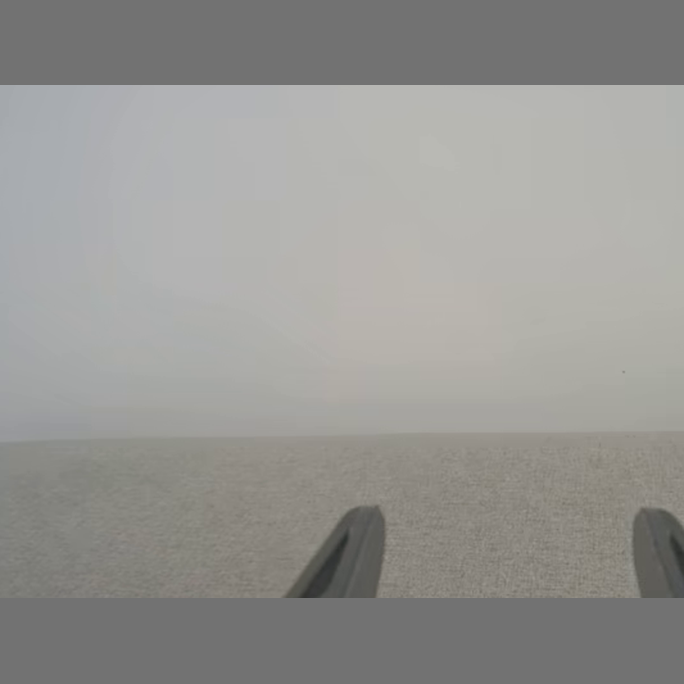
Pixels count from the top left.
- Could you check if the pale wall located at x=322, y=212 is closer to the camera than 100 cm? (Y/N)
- Y
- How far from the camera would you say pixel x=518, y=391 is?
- About 59.5 cm
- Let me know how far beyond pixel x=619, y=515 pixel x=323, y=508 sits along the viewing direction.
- About 6.5 cm
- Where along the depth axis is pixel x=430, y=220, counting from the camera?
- About 55.0 cm
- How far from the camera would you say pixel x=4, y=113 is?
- About 62.4 cm
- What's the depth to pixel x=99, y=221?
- About 65.0 cm
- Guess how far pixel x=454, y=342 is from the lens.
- About 59.4 cm
